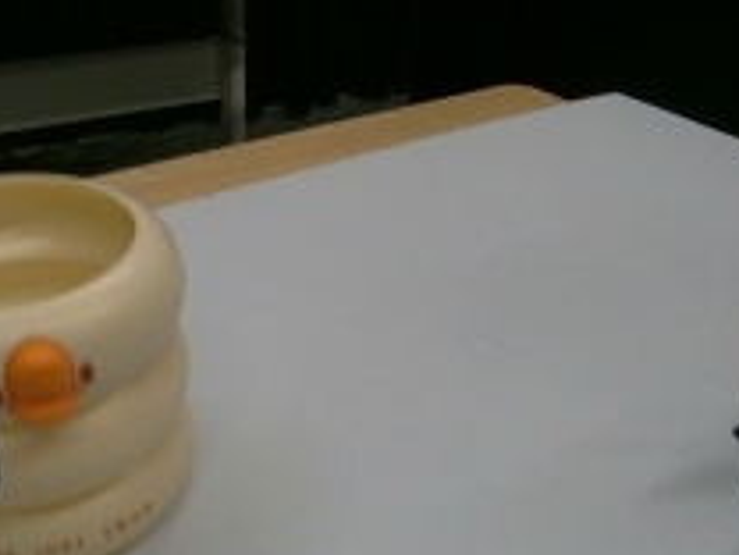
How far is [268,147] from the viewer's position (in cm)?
57.9

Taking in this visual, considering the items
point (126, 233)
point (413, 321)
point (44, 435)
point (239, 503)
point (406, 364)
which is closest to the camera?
point (44, 435)

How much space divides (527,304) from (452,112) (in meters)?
0.326

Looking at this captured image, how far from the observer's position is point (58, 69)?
5.359ft

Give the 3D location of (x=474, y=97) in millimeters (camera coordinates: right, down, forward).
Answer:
(93, -162, 718)

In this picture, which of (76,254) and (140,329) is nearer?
(140,329)

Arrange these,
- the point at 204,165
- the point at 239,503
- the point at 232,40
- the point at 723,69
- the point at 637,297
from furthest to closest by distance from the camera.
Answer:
the point at 232,40 > the point at 723,69 > the point at 204,165 > the point at 637,297 > the point at 239,503

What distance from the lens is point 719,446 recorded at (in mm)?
319

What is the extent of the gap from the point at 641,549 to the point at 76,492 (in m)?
0.187

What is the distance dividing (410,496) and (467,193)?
0.258 meters

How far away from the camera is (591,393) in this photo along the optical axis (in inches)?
13.35

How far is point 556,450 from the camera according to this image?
307 mm

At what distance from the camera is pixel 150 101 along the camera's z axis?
1794 millimetres

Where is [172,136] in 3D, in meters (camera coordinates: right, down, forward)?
(-0.551, -0.390, 2.117)

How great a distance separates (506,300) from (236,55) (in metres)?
1.534

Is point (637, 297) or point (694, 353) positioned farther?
point (637, 297)

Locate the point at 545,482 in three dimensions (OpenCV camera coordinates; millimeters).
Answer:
(64, 76, 291)

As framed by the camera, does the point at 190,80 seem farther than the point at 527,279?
Yes

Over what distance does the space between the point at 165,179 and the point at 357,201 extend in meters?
0.139

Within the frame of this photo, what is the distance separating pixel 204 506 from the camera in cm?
26.1

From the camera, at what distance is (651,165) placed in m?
0.561

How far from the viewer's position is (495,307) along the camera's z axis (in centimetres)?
38.8

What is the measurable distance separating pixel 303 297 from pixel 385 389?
0.249ft
